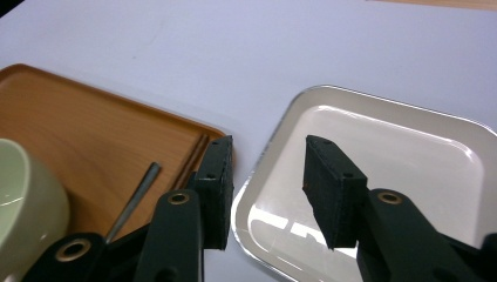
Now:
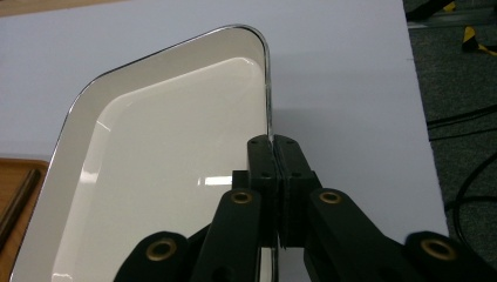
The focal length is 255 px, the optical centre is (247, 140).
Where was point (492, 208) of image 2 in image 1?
out of view
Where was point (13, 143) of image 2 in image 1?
[179, 102]
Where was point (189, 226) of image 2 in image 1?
hidden
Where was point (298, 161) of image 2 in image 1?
on the gripper
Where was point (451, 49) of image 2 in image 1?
out of view
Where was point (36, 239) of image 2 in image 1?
hidden
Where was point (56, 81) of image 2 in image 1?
[217, 55]
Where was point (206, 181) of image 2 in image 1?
hidden
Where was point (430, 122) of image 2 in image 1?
out of view
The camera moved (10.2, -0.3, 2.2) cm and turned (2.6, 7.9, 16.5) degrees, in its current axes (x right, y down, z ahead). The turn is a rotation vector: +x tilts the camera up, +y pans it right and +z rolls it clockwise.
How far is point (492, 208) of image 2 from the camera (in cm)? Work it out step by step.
In image 1: out of view, so can't triangulate
Depth ≈ 65.2 cm
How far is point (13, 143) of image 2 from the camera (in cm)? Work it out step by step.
In image 1: (179, 102)
Lens distortion: small
Without the rotation = (179, 102) rotated by (-2.6, -7.9, -16.5) degrees = (134, 139)
Shift in x = 134 − 13 = 121 px
Pixels from centre = 134 − 247 = -113 px
Depth = (focal length × move right − pixels from centre × move ahead) ÷ shift = (255 × 10.2 − (-113) × 2.2) ÷ 121 = (2601 − (-248.6)) ÷ 121 = 2849.6 ÷ 121 = 23.6 cm
